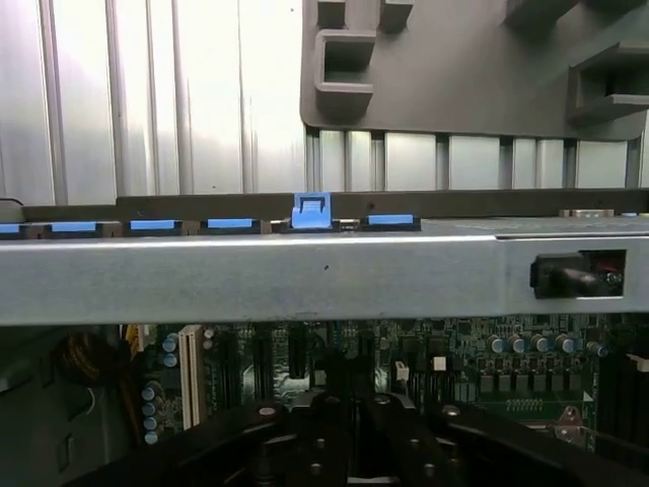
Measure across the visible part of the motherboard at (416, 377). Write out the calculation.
Physical size ≈ 27.4 cm
Edge pixels: (140, 384), (598, 373)
Size in pixels = sqrt((598 - 140)^2 + (384 - 373)^2) = 458 px
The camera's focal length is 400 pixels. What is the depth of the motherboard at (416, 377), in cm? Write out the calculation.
Depth = focal length * physical size / size in pixels = 400 * 27.4 / 458 = 23.9 cm
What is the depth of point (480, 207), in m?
0.230
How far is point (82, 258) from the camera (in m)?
0.080
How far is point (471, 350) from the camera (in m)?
0.235
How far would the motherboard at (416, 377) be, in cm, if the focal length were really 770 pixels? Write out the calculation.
Depth = focal length * physical size / size in pixels = 770 * 27.4 / 458 = 46.1 cm
